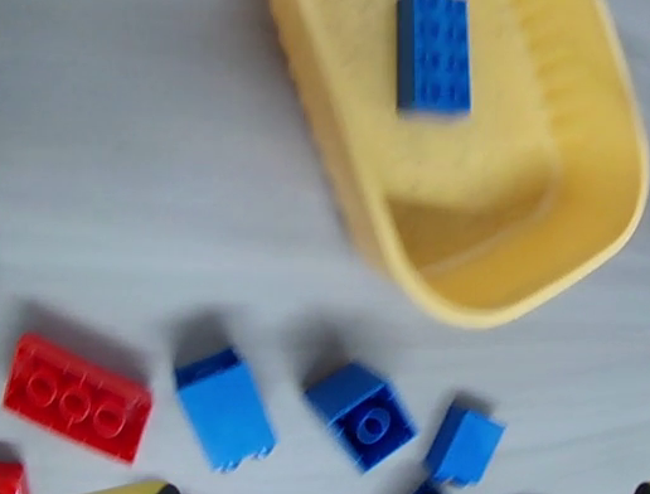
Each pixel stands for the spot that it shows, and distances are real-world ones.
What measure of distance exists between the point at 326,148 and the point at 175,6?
0.329 ft

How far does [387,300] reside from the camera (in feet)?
0.86

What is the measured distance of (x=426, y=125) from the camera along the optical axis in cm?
26.2

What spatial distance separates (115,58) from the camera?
21.3 centimetres

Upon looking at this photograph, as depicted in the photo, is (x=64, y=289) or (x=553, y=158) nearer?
(x=64, y=289)

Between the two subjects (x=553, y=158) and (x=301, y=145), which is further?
(x=553, y=158)

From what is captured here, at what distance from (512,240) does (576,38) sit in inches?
4.68

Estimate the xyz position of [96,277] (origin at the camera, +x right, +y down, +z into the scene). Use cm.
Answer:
(-10.0, 1.2, 21.4)

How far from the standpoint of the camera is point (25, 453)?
199 mm

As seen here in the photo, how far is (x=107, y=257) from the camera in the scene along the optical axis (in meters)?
0.21

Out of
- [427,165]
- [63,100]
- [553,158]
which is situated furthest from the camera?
[553,158]

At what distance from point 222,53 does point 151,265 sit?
3.94 inches

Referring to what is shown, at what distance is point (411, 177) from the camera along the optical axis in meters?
0.26

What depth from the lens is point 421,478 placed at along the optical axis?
271 millimetres

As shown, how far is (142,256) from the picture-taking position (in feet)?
0.72

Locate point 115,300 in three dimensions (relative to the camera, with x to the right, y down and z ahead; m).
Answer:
(-0.092, 0.022, 0.216)

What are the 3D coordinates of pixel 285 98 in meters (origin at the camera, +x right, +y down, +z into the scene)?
(-0.019, -0.069, 0.241)

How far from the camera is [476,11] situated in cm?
27.2

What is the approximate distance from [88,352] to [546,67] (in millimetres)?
280

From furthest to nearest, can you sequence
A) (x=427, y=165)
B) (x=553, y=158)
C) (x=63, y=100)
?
(x=553, y=158), (x=427, y=165), (x=63, y=100)

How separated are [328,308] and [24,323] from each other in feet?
0.47

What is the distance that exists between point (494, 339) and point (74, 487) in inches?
9.34

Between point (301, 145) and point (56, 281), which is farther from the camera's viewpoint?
point (301, 145)
